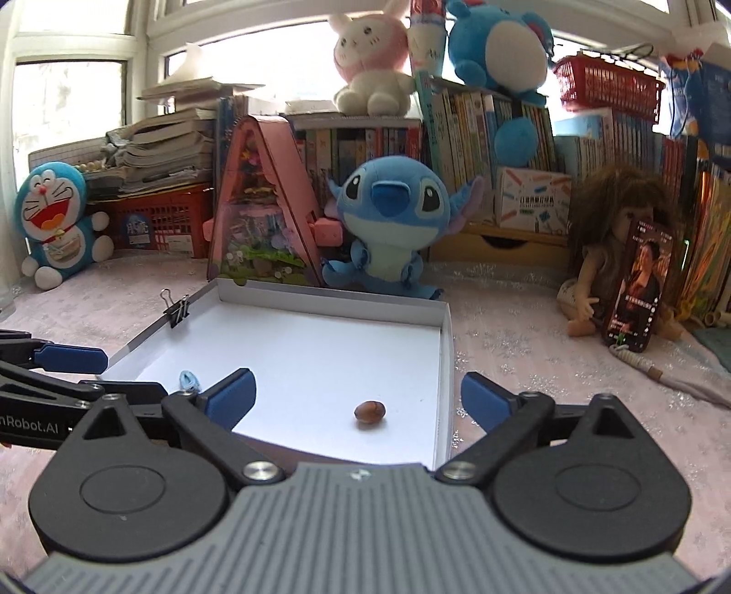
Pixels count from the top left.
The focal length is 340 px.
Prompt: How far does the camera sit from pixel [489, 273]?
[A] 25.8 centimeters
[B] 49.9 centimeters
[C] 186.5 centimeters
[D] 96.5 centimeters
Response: [B] 49.9 centimeters

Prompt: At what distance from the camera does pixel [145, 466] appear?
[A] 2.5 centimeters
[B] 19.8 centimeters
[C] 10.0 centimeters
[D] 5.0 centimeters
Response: [D] 5.0 centimeters

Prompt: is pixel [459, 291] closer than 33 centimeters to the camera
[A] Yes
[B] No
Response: [B] No

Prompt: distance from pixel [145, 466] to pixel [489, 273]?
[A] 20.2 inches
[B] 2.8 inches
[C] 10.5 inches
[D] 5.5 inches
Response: [A] 20.2 inches

